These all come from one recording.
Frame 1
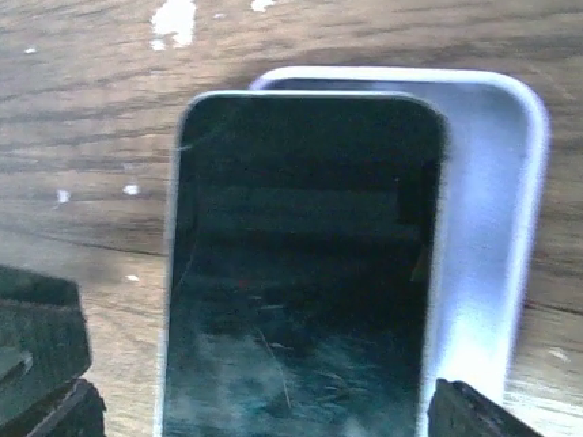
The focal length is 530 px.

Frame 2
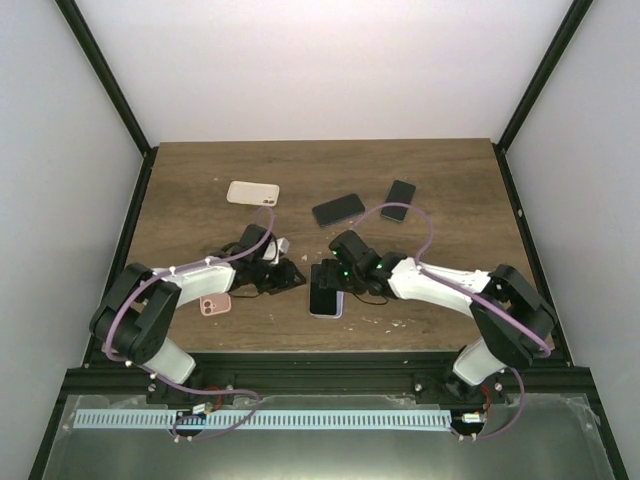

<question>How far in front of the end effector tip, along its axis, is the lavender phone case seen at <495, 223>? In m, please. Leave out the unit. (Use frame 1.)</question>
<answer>0.044</answer>
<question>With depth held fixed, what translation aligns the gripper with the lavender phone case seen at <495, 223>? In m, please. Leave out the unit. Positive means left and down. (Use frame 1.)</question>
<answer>[-0.055, -0.018]</answer>
